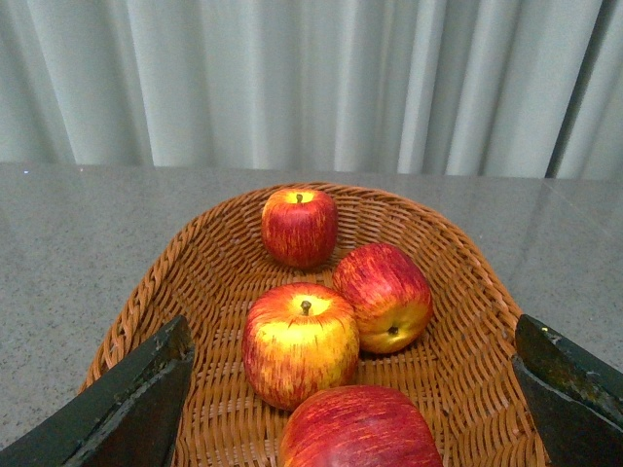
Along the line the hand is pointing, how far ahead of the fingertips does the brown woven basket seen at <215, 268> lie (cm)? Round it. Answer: 20cm.
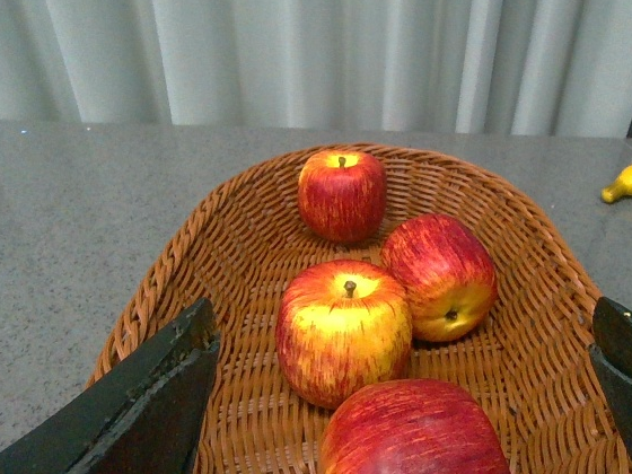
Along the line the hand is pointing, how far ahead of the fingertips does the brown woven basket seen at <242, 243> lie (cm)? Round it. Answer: 20cm.
